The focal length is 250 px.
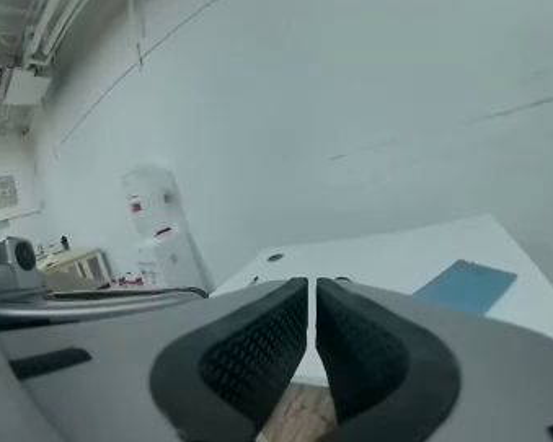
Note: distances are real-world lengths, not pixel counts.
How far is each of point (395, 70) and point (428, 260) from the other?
75.0cm

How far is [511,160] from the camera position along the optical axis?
2.304ft

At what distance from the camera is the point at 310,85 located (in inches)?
39.27

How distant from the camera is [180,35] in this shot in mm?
1257

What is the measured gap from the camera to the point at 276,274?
0.858 m

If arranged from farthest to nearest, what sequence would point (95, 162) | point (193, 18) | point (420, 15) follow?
point (95, 162), point (193, 18), point (420, 15)

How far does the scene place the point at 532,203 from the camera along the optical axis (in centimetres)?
70.8

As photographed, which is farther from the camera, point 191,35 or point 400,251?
point 191,35

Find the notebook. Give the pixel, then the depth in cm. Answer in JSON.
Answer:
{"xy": [462, 286], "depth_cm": 45.2}

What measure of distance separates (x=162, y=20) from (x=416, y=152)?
182.9 centimetres

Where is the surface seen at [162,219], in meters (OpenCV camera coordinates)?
(-0.771, 0.010, 1.650)

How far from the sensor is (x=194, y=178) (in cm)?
155.3

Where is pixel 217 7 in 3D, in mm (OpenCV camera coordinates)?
(-384, -1186, 1069)

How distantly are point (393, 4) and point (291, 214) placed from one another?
110.9 cm

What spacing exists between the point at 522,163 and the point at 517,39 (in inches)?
20.09

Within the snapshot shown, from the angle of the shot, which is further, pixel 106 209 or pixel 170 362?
pixel 106 209

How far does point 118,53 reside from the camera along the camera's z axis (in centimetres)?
162.4

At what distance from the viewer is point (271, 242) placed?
55.13 inches
